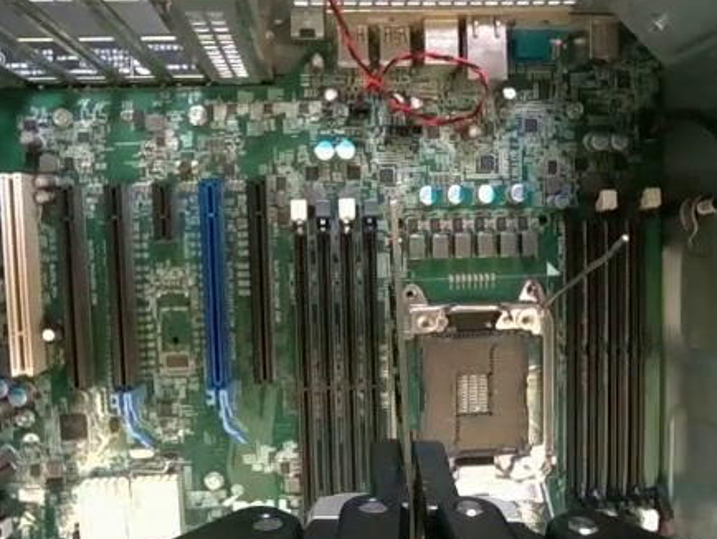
The Euclidean distance from the board located at (174, 339) to the surface at (103, 141) measures 9.3 centimeters.
The depth of the board located at (174, 339) is 29.3 centimeters.
The surface at (103, 141) has a depth from the camera of 28.7 centimeters.
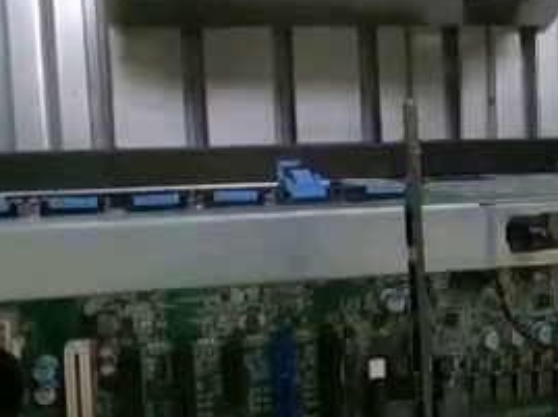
The Euclidean distance from the surface at (395, 19) to the surface at (44, 187) measures 17.0 centimeters.
The depth of the surface at (9, 210) is 20.9 centimeters.
The surface at (44, 187) has a depth from the camera of 34.0 centimeters.
